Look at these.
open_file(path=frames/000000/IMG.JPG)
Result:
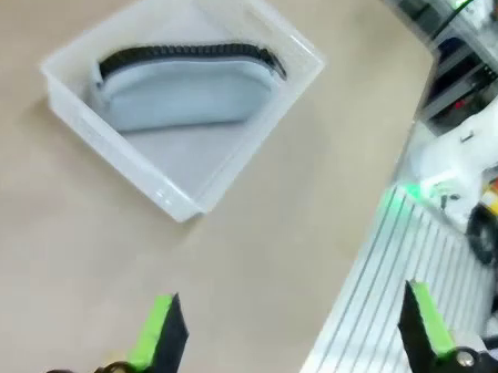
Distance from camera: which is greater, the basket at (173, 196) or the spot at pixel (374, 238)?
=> spot at pixel (374, 238)
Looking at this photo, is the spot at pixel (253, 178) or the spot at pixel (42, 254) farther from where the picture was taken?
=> spot at pixel (253, 178)
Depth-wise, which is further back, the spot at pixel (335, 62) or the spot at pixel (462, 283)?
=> spot at pixel (462, 283)
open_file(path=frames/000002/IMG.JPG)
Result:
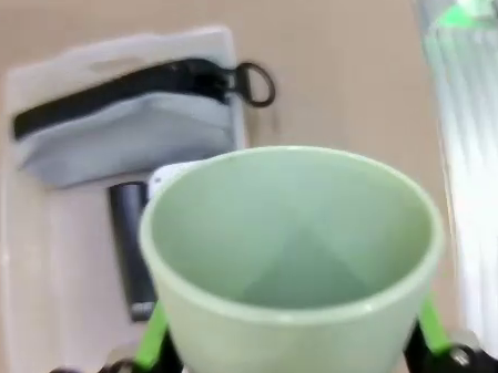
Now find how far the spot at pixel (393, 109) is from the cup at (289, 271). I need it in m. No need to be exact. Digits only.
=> 0.29
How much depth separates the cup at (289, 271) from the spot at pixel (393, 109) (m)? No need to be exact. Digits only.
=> 0.23
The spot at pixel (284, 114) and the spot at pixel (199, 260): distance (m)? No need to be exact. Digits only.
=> 0.28
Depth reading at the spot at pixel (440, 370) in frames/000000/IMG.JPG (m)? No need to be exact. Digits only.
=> 0.08
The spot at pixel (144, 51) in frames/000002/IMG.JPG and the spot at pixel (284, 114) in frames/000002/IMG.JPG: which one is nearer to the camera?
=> spot at pixel (144, 51) in frames/000002/IMG.JPG
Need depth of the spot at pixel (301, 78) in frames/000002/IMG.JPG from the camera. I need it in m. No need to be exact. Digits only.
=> 0.40
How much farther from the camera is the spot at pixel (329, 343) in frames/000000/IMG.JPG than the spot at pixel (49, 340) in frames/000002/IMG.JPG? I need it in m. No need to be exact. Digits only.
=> 0.26
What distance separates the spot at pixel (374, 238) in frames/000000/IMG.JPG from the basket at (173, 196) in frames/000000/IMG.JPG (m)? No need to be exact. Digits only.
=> 0.48
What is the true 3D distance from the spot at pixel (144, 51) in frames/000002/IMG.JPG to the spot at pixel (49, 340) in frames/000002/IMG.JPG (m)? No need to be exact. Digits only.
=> 0.29
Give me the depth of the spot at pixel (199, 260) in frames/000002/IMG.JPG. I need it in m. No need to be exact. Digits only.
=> 0.13
